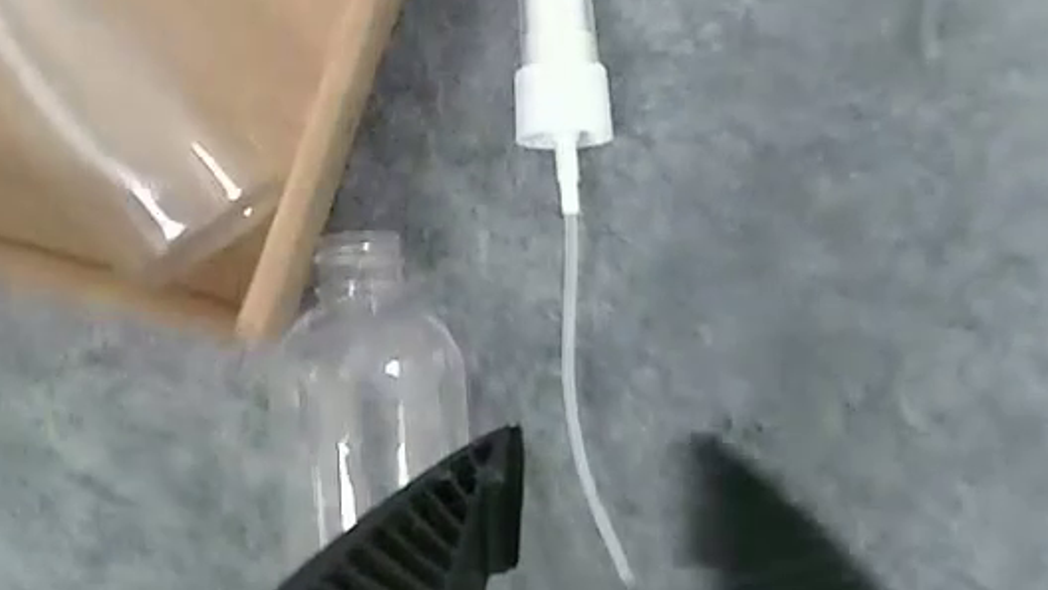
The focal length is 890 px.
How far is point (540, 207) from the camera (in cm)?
23.1
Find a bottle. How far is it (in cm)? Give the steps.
Location: (378, 394)
Opposite edges: (287, 400), (465, 395)
Apparent size = √((465 − 287)² + (400 − 395)²) = 178 px
Real size ≈ 4.3 cm
Distance = focal length × real size ÷ apparent size = 890 × 4.3 ÷ 178 = 21.5 cm
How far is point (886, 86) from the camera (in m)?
0.255
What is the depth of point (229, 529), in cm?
21.5
